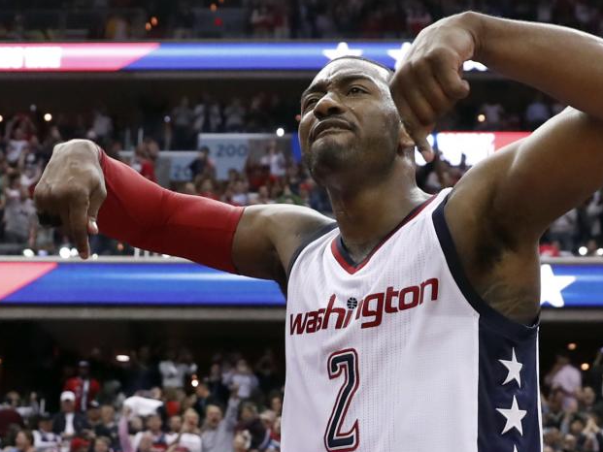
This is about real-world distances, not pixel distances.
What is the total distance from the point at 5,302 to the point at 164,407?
5001mm

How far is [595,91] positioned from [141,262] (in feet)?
52.3

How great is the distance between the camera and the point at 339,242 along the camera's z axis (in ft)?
10.5

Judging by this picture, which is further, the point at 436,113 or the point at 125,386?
the point at 125,386

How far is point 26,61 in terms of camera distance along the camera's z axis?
2193cm

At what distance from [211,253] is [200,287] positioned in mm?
14480

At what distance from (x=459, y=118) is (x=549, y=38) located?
18970 millimetres

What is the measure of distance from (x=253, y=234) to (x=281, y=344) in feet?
54.2

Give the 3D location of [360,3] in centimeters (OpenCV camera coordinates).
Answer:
(109, -411, 2342)

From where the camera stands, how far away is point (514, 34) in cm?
241

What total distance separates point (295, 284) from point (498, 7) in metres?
20.7

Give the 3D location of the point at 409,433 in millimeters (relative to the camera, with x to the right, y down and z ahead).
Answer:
(229, 440, 2680)

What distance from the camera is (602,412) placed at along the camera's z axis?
1306cm

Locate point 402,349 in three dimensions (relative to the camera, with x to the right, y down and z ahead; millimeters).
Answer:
(221, 271, 2766)

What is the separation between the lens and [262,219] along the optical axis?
140 inches

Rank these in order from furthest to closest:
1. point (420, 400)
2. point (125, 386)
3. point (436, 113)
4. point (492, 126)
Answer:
point (492, 126)
point (125, 386)
point (420, 400)
point (436, 113)

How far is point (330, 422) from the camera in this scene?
2842mm

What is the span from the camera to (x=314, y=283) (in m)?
3.12

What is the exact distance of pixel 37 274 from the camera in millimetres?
17848

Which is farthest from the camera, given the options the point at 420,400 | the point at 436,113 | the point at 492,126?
the point at 492,126

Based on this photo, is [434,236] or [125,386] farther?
[125,386]

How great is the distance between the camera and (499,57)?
2.41 meters

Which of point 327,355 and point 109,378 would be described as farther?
point 109,378
